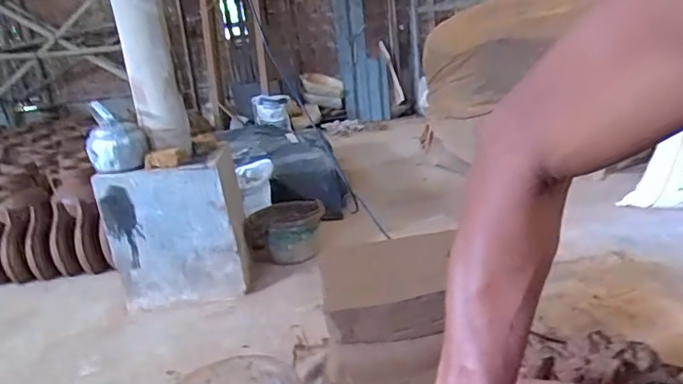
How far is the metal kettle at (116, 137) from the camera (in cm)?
147.3
